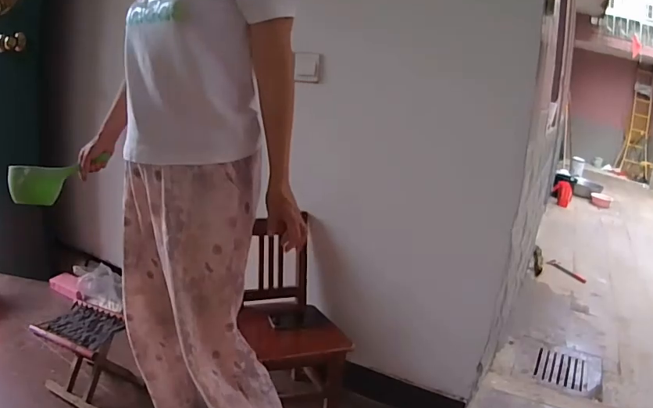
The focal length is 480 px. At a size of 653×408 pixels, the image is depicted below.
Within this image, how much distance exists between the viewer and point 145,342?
1110 millimetres

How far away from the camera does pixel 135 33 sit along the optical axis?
2.817 ft

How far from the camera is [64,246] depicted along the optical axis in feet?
7.02

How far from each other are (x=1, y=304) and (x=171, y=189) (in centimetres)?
181.3

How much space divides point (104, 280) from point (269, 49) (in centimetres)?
148.1

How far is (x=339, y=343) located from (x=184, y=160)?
28.17 inches

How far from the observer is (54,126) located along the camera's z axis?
1.95 m

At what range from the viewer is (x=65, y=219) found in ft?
6.70

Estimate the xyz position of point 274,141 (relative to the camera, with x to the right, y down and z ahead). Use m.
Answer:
(-0.098, -0.119, 0.910)

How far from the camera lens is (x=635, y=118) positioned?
5613 millimetres

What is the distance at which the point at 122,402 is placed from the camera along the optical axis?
53.61 inches

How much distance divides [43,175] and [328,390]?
1008 mm

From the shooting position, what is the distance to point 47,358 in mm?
1580

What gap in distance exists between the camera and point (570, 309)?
2.37 m

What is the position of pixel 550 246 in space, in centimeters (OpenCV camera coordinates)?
(166.7, 28.5, 329.1)

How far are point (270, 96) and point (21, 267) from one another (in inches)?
80.95

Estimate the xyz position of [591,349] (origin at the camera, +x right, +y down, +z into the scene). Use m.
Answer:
(1.297, 0.678, 2.005)
